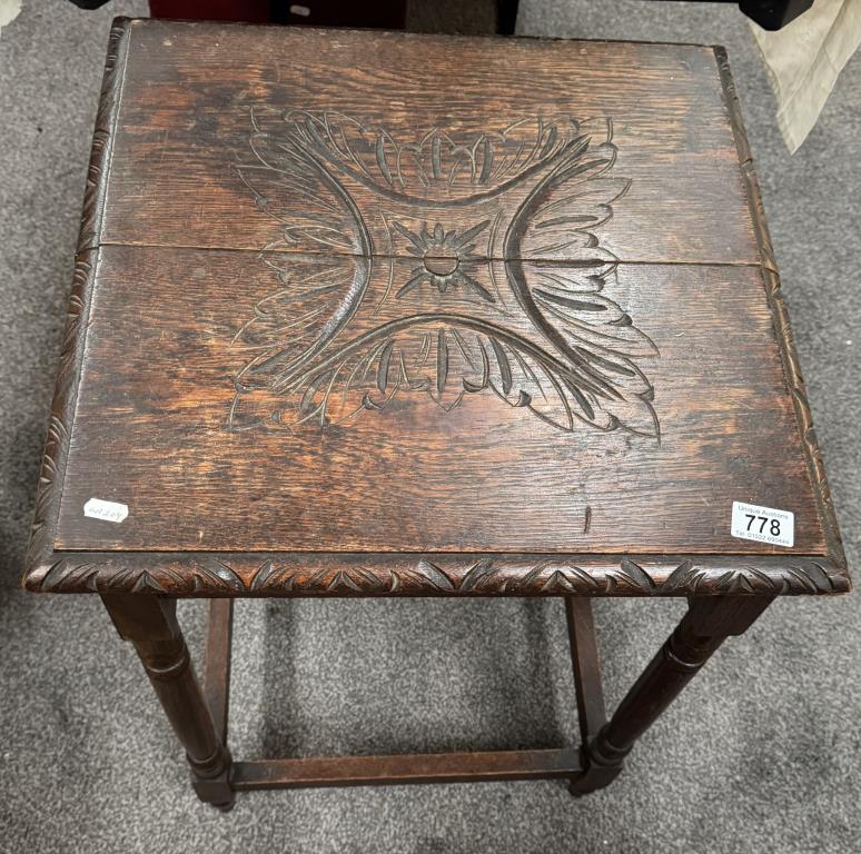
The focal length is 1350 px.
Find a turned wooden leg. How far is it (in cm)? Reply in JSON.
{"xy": [176, 687], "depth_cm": 99.0}
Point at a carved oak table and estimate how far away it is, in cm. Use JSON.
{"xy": [425, 359], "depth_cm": 92.7}
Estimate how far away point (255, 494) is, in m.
0.871
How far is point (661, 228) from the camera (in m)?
0.992
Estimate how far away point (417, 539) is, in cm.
86.5
